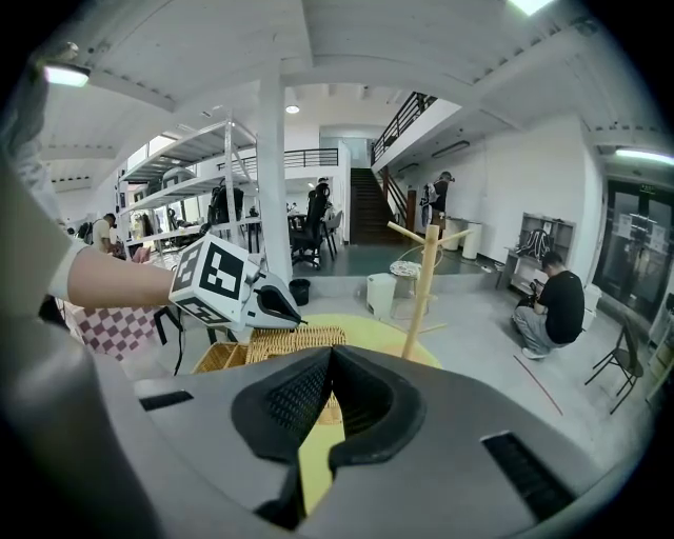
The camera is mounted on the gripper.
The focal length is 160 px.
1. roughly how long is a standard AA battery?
about 5 cm
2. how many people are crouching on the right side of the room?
one
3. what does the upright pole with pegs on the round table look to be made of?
wood
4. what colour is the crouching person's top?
black
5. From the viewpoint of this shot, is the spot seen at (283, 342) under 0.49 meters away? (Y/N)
Y
